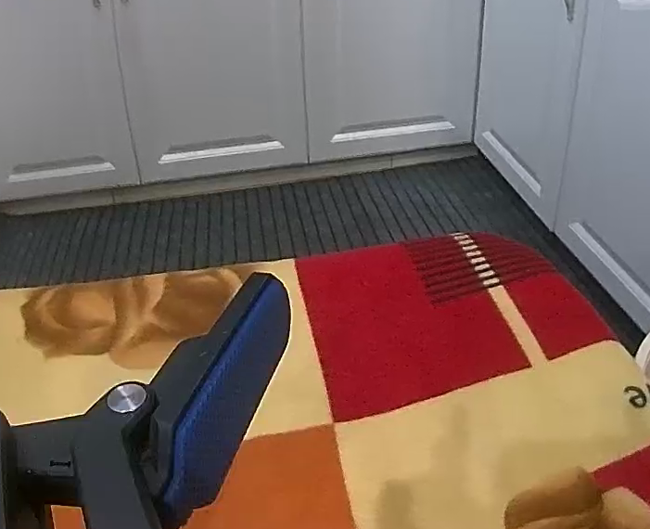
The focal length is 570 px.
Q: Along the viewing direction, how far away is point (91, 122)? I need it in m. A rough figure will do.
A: Estimated at 1.34 m.
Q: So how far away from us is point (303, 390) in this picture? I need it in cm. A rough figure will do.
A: Roughly 34 cm from the viewpoint.
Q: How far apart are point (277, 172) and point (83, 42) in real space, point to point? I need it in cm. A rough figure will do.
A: They're about 61 cm apart.
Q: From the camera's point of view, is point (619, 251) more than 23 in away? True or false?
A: true
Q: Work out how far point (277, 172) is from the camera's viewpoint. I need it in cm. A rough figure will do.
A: Point (277, 172) sits about 151 cm away.
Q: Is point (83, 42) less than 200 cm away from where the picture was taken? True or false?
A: true
